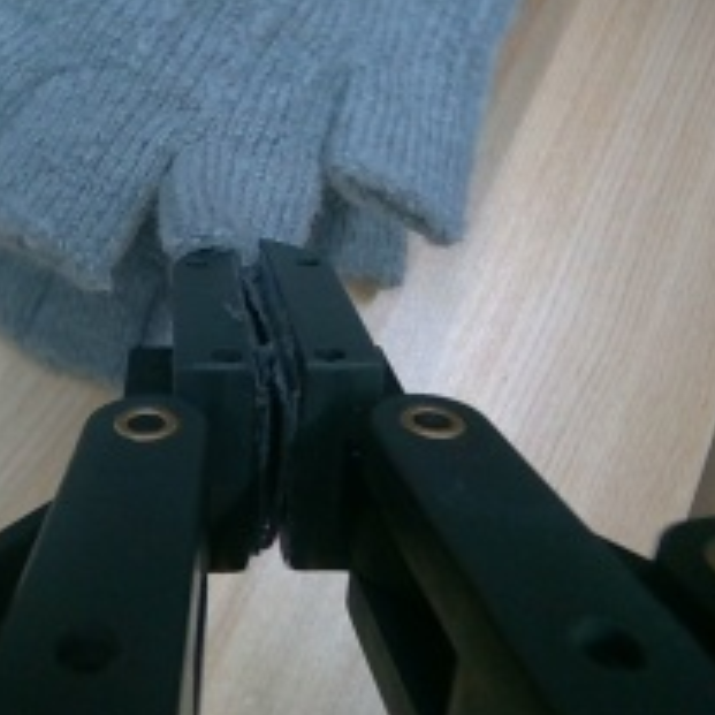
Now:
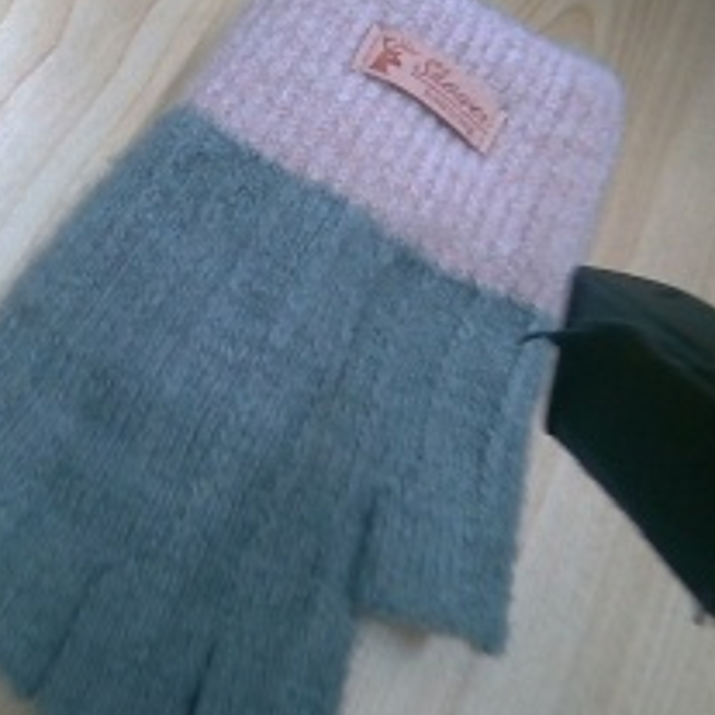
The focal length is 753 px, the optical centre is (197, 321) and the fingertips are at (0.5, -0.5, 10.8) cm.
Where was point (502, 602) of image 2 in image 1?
[460, 199]
